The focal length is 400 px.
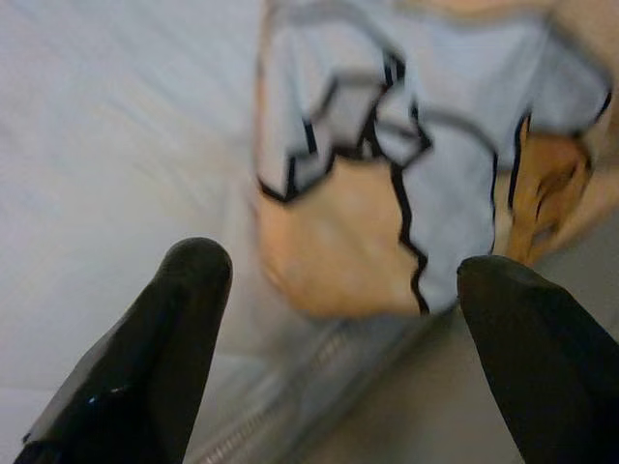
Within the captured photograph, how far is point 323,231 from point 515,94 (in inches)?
5.46

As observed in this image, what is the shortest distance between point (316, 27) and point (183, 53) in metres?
0.079

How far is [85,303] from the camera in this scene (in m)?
0.171

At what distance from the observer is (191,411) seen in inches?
3.08

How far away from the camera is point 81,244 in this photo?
7.07 inches

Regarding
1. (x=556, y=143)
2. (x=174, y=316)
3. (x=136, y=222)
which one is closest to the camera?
(x=174, y=316)

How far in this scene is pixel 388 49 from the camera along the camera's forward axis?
217 millimetres

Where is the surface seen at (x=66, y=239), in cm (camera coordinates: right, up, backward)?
(-11.2, -0.2, -18.0)

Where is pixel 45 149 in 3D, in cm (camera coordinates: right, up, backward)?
(-13.5, 4.3, -20.1)

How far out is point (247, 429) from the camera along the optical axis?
20.7 centimetres

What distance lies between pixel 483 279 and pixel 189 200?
0.143 m

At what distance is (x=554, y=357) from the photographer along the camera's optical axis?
0.215ft

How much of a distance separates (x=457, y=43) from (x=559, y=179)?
0.129 m

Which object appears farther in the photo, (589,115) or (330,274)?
(589,115)

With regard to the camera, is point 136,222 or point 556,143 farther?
point 556,143

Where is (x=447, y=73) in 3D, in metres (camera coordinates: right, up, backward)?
(0.075, 0.088, -0.217)

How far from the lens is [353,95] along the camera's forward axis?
0.207 metres

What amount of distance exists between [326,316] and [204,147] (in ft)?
0.349

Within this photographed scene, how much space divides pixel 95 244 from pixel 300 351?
0.112 m

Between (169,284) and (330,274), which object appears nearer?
(169,284)

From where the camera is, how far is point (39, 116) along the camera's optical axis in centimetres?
21.1

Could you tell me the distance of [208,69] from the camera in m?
0.224

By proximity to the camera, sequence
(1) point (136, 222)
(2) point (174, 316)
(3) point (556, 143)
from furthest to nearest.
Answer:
(3) point (556, 143), (1) point (136, 222), (2) point (174, 316)
